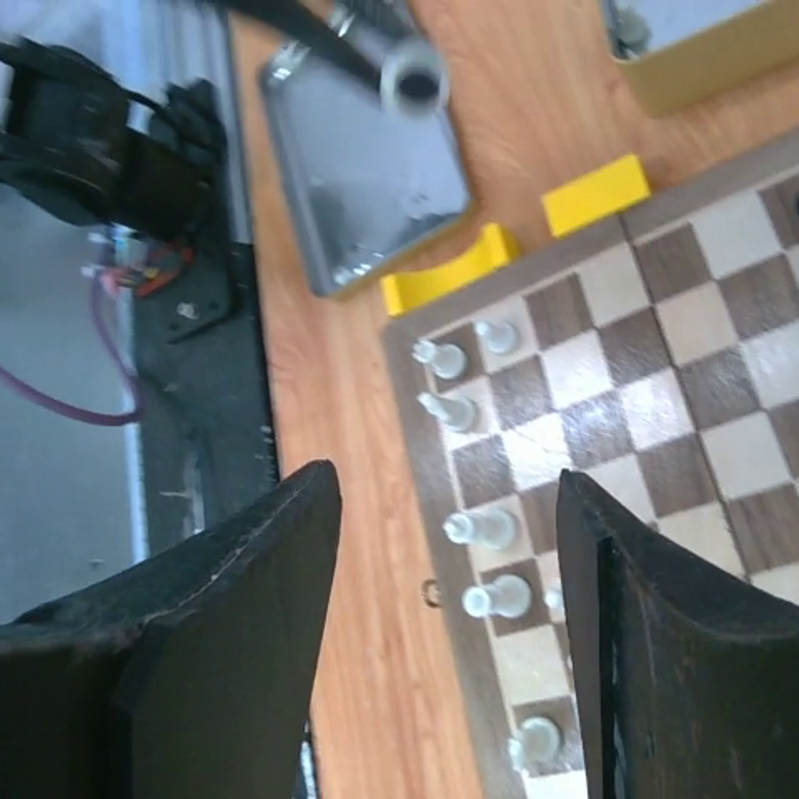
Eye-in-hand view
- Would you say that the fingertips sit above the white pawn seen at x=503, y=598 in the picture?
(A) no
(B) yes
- B
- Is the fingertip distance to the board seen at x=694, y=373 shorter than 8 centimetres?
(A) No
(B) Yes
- A
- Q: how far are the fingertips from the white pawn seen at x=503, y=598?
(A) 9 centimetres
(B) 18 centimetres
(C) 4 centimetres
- B
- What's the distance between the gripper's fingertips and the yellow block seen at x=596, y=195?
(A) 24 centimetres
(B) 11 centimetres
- A
